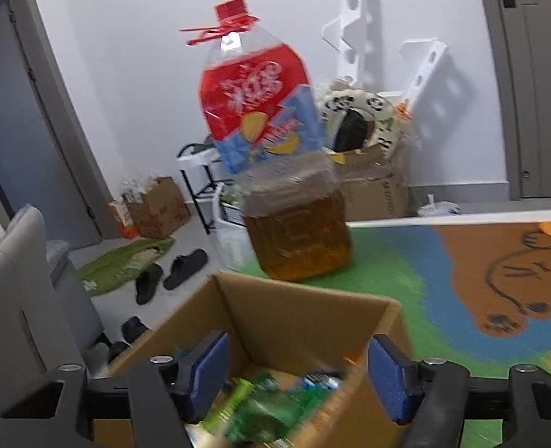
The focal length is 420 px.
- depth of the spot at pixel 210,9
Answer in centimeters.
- 190.5 cm
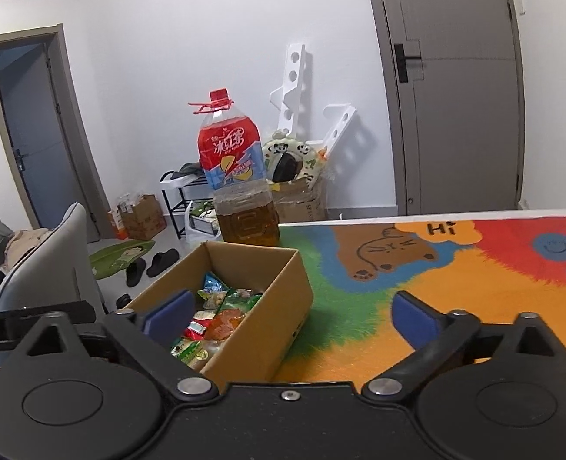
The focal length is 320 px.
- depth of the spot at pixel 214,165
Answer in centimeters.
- 52.4 cm
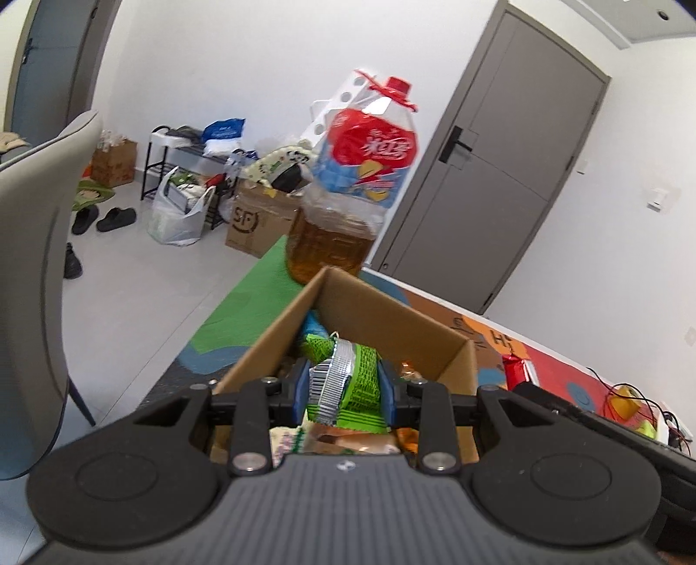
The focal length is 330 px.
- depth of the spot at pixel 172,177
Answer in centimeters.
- 150.7 cm
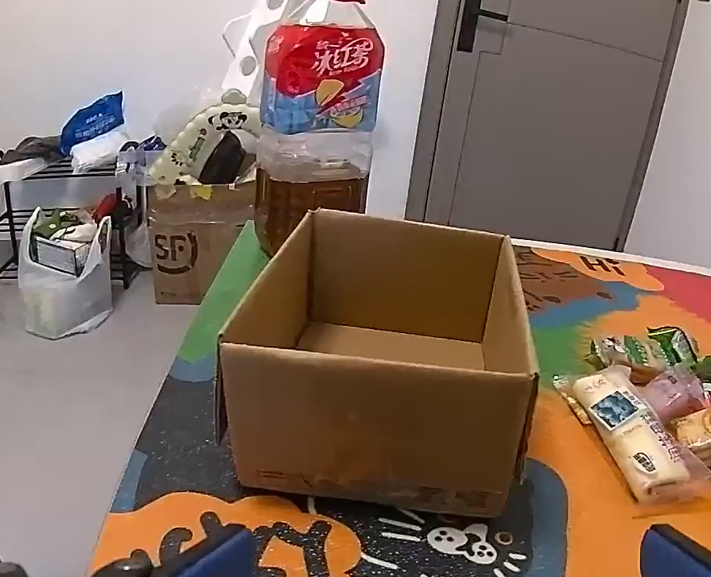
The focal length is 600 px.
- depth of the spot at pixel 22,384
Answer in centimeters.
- 154.4 cm
